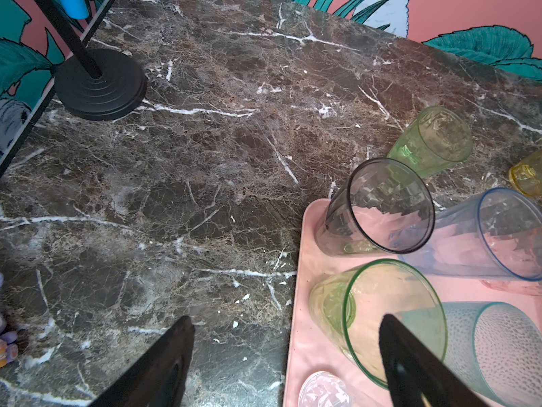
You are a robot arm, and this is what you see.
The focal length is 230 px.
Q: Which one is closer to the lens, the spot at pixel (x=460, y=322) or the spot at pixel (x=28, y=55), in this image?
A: spot at pixel (x=460, y=322)
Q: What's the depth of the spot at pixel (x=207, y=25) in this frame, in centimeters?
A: 42
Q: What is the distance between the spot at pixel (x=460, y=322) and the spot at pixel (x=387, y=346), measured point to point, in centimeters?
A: 19
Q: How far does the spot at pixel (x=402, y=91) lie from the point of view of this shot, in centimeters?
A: 43
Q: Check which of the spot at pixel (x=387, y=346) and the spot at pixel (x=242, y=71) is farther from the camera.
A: spot at pixel (x=242, y=71)
